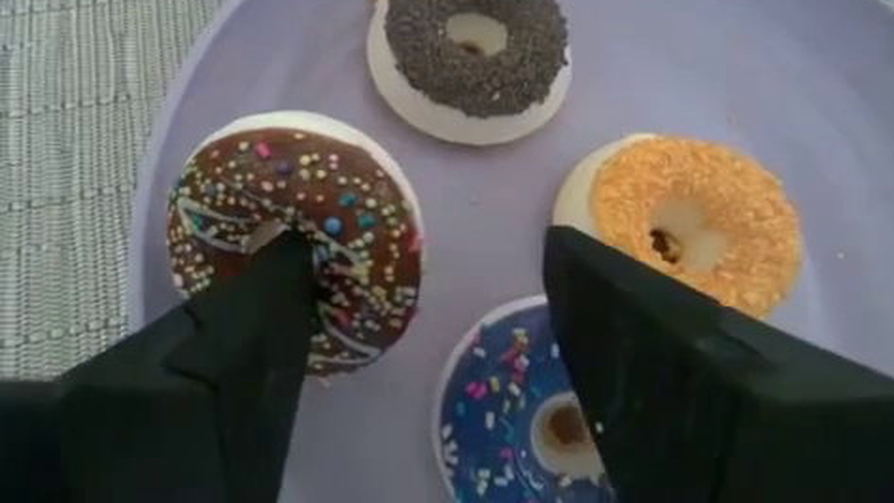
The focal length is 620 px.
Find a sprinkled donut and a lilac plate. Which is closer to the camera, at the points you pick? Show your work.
Sprinkled donut: pixel (290, 171), depth ≈ 9.4 cm
Lilac plate: pixel (743, 50), depth ≈ 16.8 cm
Depths: 9.4 < 16.8
Closer: sprinkled donut
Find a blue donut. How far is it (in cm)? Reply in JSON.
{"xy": [503, 373], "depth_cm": 11.2}
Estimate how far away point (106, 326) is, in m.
0.134
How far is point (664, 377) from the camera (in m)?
0.071
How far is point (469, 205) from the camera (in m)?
0.147
